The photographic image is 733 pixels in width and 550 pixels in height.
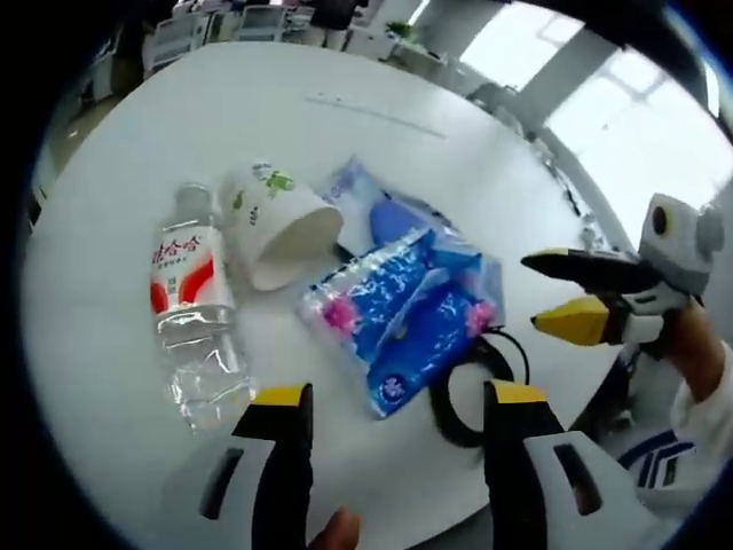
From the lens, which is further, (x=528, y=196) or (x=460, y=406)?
(x=528, y=196)

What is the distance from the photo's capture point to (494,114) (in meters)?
1.567

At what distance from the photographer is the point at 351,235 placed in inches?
8.00

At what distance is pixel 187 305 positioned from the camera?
0.282 feet

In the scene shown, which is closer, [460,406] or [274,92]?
[460,406]

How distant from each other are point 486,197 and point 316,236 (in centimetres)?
33.5

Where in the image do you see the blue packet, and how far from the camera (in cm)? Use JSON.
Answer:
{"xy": [395, 304], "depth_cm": 17.2}

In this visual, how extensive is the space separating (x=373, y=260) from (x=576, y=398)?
1.246ft

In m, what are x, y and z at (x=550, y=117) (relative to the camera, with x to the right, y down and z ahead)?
(1.733, -1.794, 1.745)

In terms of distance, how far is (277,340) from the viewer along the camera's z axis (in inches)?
5.90

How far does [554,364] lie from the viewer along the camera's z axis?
274mm

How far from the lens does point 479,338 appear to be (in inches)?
8.92

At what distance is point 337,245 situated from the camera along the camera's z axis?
0.204 m

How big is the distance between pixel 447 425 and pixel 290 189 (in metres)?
0.208

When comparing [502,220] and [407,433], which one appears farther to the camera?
[502,220]

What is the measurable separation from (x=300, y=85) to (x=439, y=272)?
44.5 cm

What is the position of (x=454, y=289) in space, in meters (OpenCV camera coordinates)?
(0.053, 0.005, 0.197)

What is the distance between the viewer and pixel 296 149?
238 millimetres
